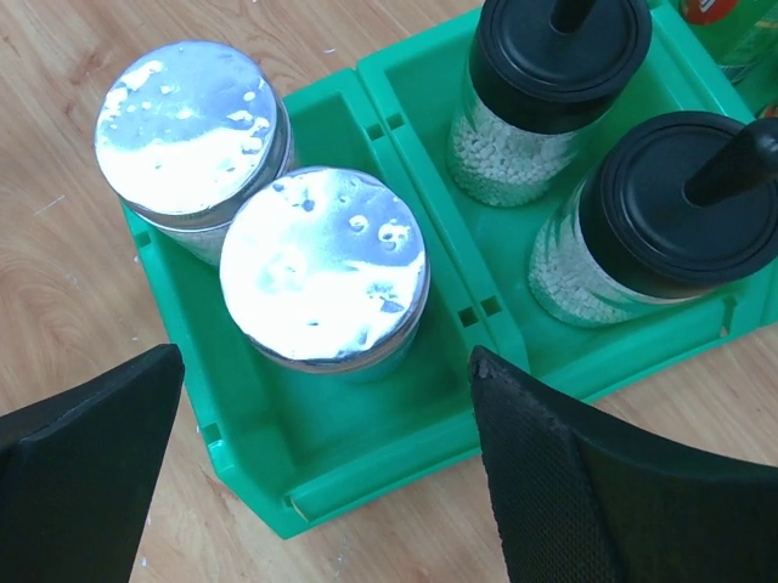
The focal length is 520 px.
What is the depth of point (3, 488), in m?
0.07
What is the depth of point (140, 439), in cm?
12.1
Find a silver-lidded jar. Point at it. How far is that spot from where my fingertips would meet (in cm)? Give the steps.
Where the fingertips would meet: at (319, 356), depth ≈ 14.9 cm
Silver-lidded jar: at (192, 128), depth ≈ 15.1 cm
Ahead = object depth - fingertip depth = 15.1 - 14.9 = 0.2 cm
Right of the fingertips ≈ -3.7 cm
Down from the fingertips ≈ -6.6 cm
Straight-line distance = sqrt(ahead^2 + right^2 + down^2) = sqrt(0.2^2 + (-3.7)^2 + (-6.6)^2) = 7.6 cm
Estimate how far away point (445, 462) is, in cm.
23.8
